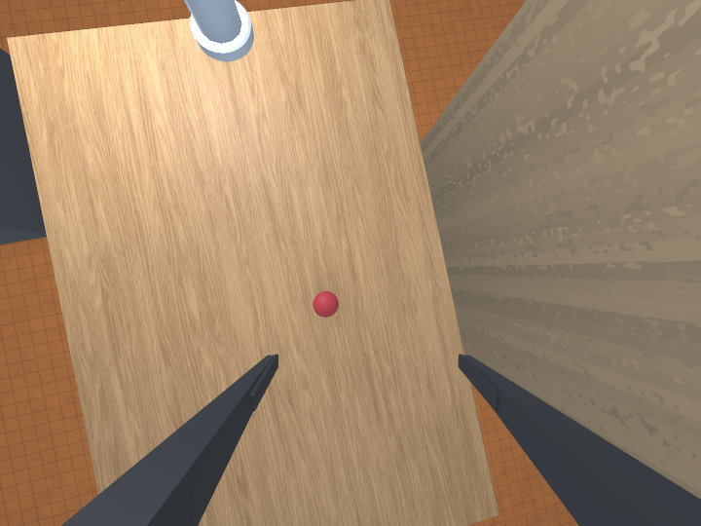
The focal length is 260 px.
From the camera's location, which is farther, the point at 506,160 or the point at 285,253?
the point at 506,160

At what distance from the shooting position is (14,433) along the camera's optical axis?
3.376 ft

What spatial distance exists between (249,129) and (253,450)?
50.3 centimetres

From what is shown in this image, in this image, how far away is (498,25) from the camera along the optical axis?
4.178 feet

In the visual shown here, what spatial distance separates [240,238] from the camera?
0.415m

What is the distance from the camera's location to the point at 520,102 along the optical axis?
59.0cm

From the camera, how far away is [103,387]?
0.390m

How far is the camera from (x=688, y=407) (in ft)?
1.330

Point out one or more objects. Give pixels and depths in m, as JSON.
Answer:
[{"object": "ball", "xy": [325, 304], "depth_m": 0.385}]

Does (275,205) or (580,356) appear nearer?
(275,205)

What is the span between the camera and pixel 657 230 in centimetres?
39.8

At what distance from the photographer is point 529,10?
526mm

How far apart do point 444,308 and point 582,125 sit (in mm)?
413

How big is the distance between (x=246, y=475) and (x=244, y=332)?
219 mm

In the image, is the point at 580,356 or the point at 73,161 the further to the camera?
the point at 580,356

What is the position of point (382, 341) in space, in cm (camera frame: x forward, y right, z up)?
(43.2, 5.2, -12.8)

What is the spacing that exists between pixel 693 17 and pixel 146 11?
66.68 inches

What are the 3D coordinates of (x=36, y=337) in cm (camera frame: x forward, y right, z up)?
(104.6, -124.3, -29.5)
